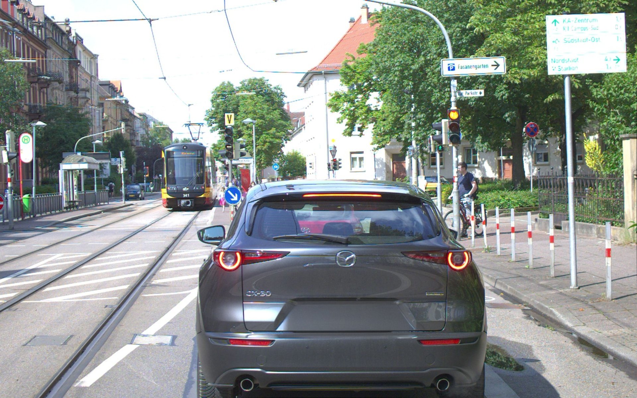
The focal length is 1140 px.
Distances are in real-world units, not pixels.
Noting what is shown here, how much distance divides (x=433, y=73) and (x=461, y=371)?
40832mm

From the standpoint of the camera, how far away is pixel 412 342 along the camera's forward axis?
21.3 feet

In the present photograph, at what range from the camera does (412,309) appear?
6.50 metres

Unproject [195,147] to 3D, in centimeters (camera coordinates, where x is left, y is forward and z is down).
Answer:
(610, 5749, -241)

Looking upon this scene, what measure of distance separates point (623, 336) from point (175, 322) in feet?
15.4

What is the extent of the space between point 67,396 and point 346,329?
2.57 meters

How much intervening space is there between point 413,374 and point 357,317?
0.49m

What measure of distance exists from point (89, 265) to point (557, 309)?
10520 millimetres

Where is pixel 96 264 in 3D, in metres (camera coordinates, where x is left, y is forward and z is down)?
(3.99, 20.65, 1.26)

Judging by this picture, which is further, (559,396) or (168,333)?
(168,333)

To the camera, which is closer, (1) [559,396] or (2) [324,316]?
(2) [324,316]

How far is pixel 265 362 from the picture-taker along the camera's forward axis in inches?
254

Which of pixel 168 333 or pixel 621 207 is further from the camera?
pixel 621 207

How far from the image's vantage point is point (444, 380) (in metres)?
6.42

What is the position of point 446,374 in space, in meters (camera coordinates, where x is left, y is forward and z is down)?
(-0.73, 6.44, 1.01)

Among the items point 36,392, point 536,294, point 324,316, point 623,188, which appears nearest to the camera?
point 324,316

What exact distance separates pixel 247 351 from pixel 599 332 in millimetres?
6223

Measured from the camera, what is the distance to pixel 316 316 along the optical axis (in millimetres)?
6625

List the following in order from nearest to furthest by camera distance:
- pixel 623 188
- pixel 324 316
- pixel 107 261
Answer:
pixel 324 316, pixel 107 261, pixel 623 188

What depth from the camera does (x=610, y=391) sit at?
854 centimetres

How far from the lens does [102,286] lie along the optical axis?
16.4 metres

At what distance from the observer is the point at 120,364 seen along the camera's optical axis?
9.32 metres

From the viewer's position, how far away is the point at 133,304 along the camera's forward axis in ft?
47.1
